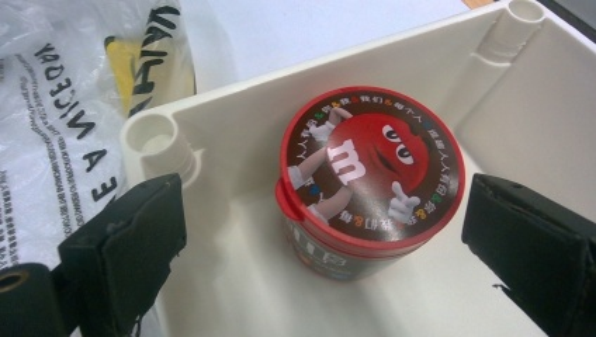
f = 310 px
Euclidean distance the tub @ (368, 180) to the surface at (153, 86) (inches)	4
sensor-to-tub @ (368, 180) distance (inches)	4
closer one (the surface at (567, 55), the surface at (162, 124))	surface at (162, 124)
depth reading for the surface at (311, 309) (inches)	6
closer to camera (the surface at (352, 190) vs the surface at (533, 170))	surface at (352, 190)
